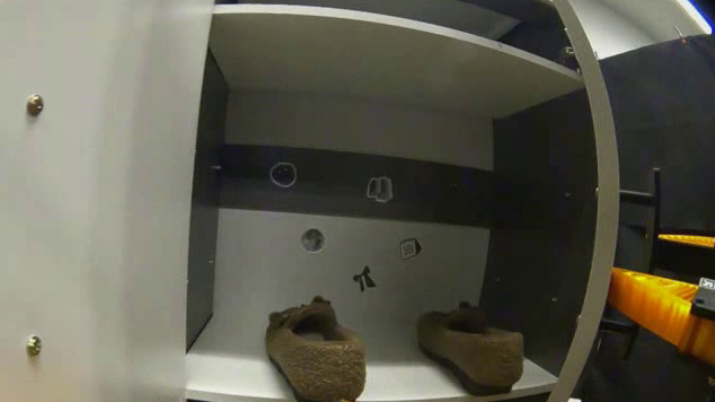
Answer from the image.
Which object has the greater depth, the spot at (365, 282) or the spot at (58, 324)?
It would be the spot at (365, 282).
the spot at (199, 147) further than 89 cm from cam
No.
Is the spot at (174, 273) further back in the scene than the spot at (475, 46)?
No.
Is the spot at (350, 298) more than 30 cm from where the picture was taken?
Yes.
